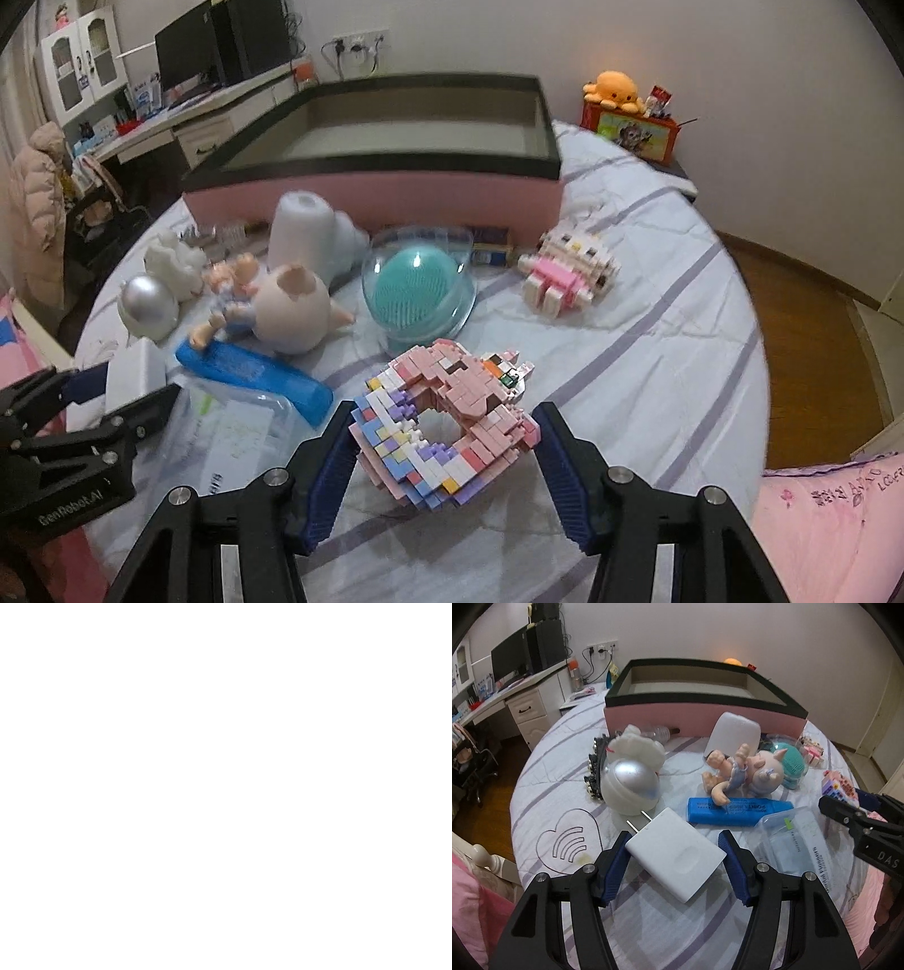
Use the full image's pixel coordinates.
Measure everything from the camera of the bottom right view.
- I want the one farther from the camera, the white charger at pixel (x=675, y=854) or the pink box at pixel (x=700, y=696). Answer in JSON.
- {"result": "pink box"}
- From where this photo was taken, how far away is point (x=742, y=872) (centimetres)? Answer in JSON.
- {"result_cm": 7.1}
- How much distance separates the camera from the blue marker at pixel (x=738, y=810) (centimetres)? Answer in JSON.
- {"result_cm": 13.3}
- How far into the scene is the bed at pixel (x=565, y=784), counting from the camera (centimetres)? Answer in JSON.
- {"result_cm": 15.5}
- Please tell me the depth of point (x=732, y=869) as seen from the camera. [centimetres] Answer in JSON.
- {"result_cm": 8.4}
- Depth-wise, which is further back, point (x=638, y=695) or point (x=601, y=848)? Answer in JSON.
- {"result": "point (x=638, y=695)"}
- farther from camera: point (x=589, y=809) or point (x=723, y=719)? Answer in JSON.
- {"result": "point (x=723, y=719)"}
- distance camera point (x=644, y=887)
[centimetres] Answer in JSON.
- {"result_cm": 10.4}
